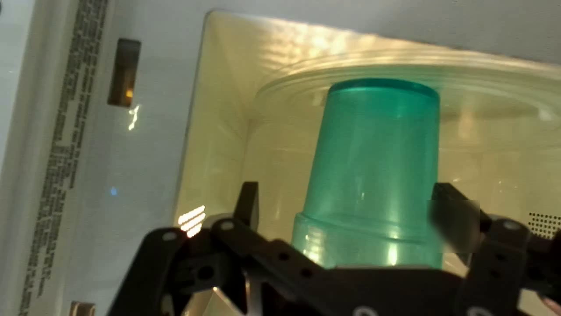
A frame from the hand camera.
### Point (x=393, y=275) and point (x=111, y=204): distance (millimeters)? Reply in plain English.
As the crow flies, point (x=393, y=275) to point (x=111, y=204) is 105 mm.

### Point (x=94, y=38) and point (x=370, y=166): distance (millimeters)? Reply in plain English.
As the crow flies, point (x=94, y=38) to point (x=370, y=166) is 130 mm.

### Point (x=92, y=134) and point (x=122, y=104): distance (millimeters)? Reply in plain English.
As the crow flies, point (x=92, y=134) to point (x=122, y=104) is 16 mm.

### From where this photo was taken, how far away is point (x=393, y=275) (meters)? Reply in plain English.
Point (x=393, y=275) sits 0.093 m from the camera.

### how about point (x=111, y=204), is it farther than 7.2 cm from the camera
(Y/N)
Y

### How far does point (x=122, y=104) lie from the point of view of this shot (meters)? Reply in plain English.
Relative to the camera, point (x=122, y=104) sits at a depth of 0.128 m.

